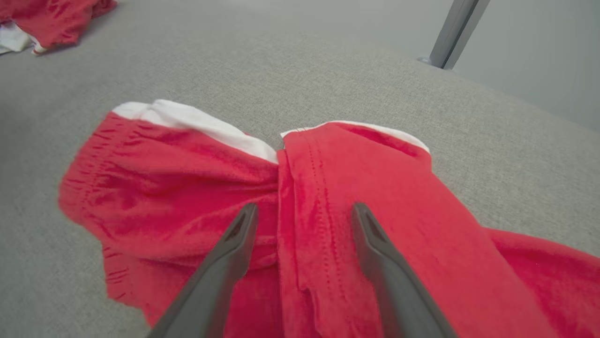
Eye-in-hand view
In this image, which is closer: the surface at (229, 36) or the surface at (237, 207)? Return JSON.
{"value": "surface at (237, 207)"}
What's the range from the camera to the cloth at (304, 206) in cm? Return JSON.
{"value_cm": 10.8}
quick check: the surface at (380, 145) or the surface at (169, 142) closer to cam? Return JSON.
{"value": "surface at (169, 142)"}
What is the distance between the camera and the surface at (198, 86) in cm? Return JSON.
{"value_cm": 21.9}
